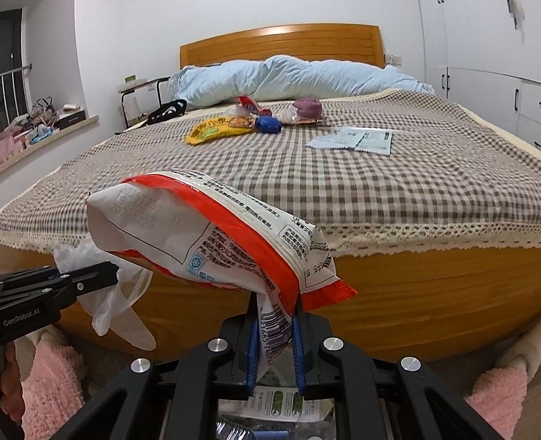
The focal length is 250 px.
[request] Tell me the distance between the camera and the surface at 423,106. I need it in inches. Digits only.
[reply] 28.4
[request] What's farther from the viewpoint: the surface at 488,176 or the surface at 83,177?
[reply] surface at 83,177
[request] What's the 3D distance the surface at 423,106 to the surface at 83,177? I need it in inches. Digits only.
[reply] 41.2
[request] I want to know how far the surface at 276,100 is from the camera. I need it in inches. Digits only.
[reply] 42.8
[request] What distance separates the surface at 323,189 from the camera? I need it in inches. Digits only.
[reply] 9.6
[request] Identify whichever of the surface at 185,93 and the surface at 185,275 lies farther from the camera.
[reply] surface at 185,93
[request] I'm wondering how far the surface at 185,93 is from the surface at 185,275. I need it in inches. Digits only.
[reply] 60.3
[request] If you stretched a string from the surface at 323,189 straight to the surface at 488,176, how long would it be? I need it in inches. Digits only.
[reply] 9.4
